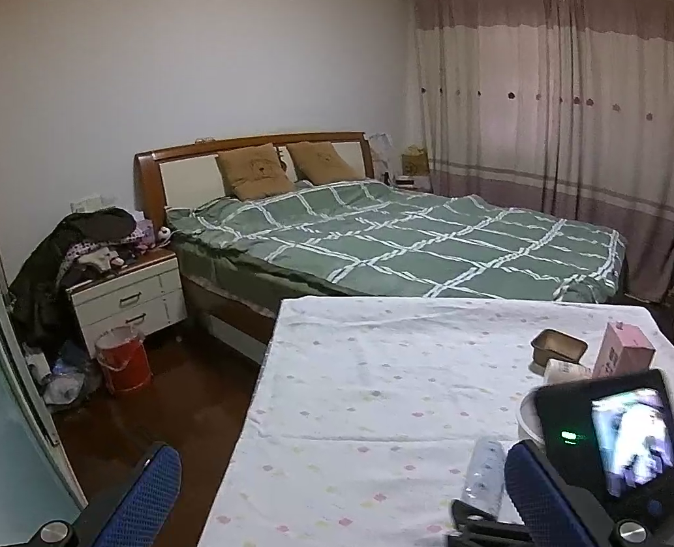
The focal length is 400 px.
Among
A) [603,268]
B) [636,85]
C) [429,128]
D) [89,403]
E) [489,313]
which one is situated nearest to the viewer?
[489,313]

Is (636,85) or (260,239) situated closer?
(260,239)

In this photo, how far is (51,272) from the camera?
1.593m

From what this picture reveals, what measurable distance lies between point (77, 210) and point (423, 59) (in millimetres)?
3208

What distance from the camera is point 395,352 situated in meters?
0.522

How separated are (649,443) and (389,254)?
1422 millimetres

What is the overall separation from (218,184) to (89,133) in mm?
889

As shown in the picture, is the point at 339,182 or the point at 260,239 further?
the point at 339,182

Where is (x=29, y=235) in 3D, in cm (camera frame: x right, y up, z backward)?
(-165.3, 28.1, -170.5)

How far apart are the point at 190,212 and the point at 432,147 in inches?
93.31

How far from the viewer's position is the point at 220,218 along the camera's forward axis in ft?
6.972

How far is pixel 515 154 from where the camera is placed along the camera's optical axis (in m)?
3.104

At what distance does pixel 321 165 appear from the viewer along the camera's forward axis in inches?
111.81

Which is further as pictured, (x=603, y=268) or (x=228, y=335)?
(x=228, y=335)

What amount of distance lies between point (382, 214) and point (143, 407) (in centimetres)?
159.2

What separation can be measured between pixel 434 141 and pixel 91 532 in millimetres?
3880

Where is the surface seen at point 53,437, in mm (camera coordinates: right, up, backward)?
(-1196, -628, -1264)

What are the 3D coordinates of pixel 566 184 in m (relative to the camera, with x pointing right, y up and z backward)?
(1.844, 0.790, -2.852)

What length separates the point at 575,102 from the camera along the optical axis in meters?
2.612

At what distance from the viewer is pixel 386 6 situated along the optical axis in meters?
3.240

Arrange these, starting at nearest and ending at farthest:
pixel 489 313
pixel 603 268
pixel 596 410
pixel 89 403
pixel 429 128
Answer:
pixel 596 410, pixel 489 313, pixel 603 268, pixel 89 403, pixel 429 128

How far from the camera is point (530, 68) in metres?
2.795

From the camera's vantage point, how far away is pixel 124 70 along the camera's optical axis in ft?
6.259
